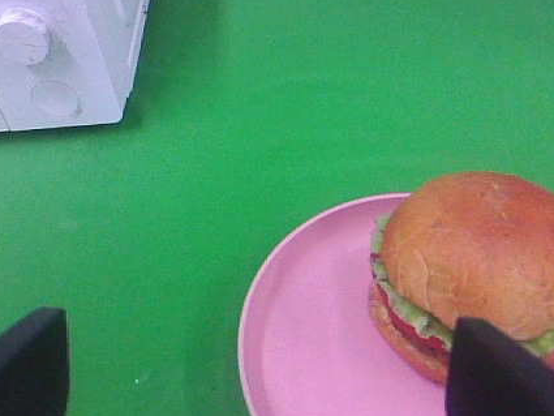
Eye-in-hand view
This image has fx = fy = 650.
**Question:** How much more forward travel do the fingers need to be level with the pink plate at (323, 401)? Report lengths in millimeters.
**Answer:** 204

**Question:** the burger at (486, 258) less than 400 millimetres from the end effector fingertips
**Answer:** Yes.

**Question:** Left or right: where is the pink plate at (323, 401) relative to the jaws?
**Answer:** right

